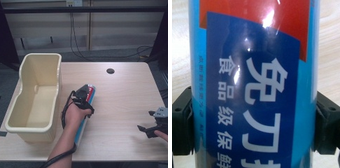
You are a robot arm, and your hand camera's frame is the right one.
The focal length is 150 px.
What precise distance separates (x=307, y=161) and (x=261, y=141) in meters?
0.03

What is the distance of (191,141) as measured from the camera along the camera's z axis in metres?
0.07

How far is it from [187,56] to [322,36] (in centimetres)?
12.7

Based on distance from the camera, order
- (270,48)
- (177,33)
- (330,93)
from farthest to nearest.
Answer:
(330,93), (177,33), (270,48)

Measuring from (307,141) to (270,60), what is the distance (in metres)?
0.04

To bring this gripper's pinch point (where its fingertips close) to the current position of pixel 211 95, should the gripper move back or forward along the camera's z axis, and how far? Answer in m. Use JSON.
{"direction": "back", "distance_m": 0.053}

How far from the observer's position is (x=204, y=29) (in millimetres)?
58

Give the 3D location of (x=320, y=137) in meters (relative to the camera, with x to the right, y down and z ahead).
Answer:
(0.030, 0.026, 0.078)

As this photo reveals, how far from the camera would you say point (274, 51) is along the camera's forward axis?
58 mm

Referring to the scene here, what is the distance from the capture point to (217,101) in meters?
0.06

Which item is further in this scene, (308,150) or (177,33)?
(177,33)

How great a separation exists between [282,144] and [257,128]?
1.3cm

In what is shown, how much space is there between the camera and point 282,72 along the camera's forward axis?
0.06 metres

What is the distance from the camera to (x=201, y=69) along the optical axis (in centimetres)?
6.1

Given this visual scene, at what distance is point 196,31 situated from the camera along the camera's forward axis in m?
0.06

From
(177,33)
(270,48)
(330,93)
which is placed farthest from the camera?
(330,93)

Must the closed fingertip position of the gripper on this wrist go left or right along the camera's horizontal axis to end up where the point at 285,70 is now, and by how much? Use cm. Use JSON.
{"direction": "right", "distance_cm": 1.8}

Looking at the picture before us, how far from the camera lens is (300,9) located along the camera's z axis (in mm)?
59

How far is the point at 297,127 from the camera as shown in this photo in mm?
66

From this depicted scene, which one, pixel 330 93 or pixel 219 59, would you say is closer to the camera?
pixel 219 59

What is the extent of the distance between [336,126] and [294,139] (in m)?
0.02

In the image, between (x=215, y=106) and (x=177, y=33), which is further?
(x=177, y=33)

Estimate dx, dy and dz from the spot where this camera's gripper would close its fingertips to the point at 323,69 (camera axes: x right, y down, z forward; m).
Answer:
(0.072, -0.022, 0.046)

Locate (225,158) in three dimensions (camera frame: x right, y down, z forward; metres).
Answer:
(-0.013, 0.031, 0.062)

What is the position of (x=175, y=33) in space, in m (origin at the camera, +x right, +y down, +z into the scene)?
(-0.068, -0.043, 0.120)

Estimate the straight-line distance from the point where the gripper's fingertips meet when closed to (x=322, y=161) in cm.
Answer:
12.5

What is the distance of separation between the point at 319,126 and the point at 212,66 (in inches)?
2.32
